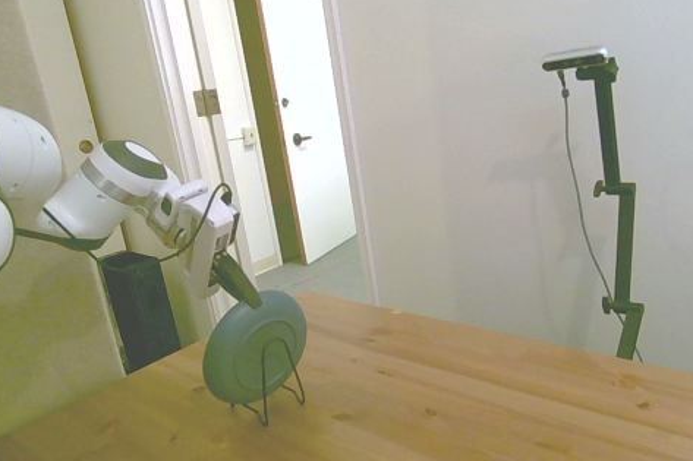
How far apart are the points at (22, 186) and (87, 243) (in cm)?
24.4
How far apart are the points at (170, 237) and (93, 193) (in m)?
0.131
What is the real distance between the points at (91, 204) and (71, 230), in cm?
4.6
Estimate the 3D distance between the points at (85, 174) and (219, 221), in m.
0.201
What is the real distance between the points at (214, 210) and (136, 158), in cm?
13.7
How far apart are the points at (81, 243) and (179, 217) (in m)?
0.143
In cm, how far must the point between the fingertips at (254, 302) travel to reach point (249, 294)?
1.4
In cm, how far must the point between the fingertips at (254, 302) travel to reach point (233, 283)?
4.2
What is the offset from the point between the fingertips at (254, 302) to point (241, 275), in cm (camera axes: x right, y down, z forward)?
-2.1, -4.0, 0.5
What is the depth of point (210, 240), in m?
0.849
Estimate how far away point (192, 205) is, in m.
0.833
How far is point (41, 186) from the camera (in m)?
0.651
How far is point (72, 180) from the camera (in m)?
0.829
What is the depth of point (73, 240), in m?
0.828
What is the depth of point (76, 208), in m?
0.821
